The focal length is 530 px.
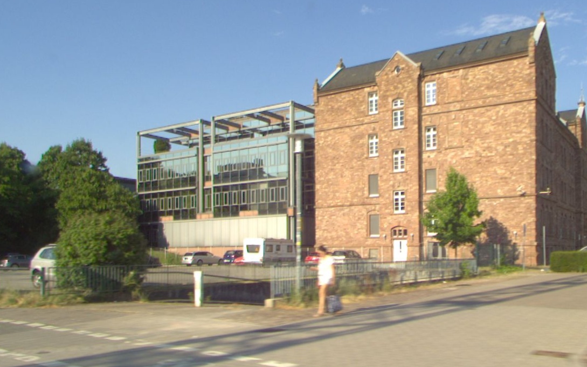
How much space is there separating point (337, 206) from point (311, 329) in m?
43.5

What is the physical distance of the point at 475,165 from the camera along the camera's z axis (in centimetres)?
4514

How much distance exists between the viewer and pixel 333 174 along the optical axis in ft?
179

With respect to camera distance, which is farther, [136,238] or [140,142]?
[140,142]

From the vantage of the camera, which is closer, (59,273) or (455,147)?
(59,273)

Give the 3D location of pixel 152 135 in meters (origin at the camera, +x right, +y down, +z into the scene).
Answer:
(-18.86, -6.04, 76.22)

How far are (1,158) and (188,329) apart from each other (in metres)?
63.2

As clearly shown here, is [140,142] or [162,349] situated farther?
[140,142]

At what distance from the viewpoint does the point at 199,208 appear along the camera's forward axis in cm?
6622

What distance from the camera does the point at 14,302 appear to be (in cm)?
1643

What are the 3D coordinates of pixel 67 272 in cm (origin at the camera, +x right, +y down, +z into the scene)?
(-730, 285, 1810)

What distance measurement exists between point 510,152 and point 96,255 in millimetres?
35670

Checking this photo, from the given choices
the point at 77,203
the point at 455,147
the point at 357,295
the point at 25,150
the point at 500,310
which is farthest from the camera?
the point at 25,150

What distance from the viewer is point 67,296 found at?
17.1 m

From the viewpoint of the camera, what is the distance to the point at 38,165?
7012 centimetres

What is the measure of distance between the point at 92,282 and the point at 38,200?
171ft

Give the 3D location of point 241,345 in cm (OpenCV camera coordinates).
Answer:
(-86, 258, 872)

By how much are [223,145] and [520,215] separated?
35.5 m

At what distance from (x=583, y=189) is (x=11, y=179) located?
2600 inches

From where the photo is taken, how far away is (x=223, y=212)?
63.2m

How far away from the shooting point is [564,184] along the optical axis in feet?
185

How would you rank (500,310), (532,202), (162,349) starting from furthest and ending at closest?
1. (532,202)
2. (500,310)
3. (162,349)

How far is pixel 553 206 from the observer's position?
4737cm
